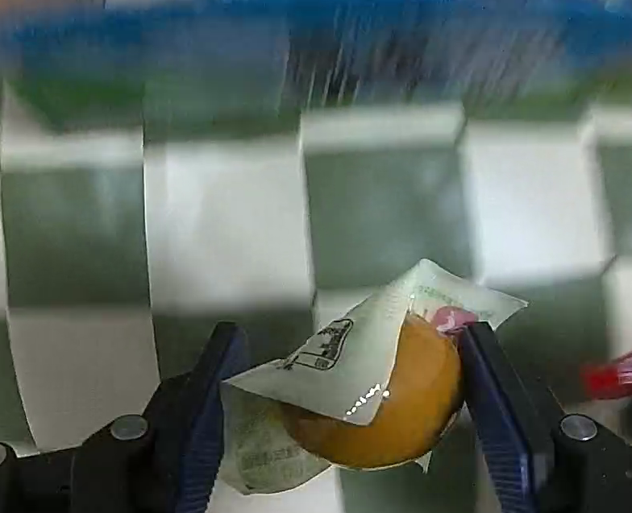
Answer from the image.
### Say the depth of point column 142, row 341. I need it in cm. Number only.
23

### How far is it from the checked tablecloth at pixel column 72, row 266 over to the wrapped orange bun at pixel column 386, row 413, in cm? Number only.
19

### Estimate how far point column 62, row 219 lies from point column 142, row 341 in the physical scene. I need it in cm. Number only.
7

### which of the wrapped orange bun at pixel column 386, row 413 and the checked tablecloth at pixel column 72, row 266 does the camera see from farther away
checked tablecloth

### If I'm looking through this camera, how far away is point column 62, row 219, in cm? Number only.
23

### How far would I have to move to get from point column 67, row 352 to point column 330, row 126 in a straight line, in cm? Number only.
18

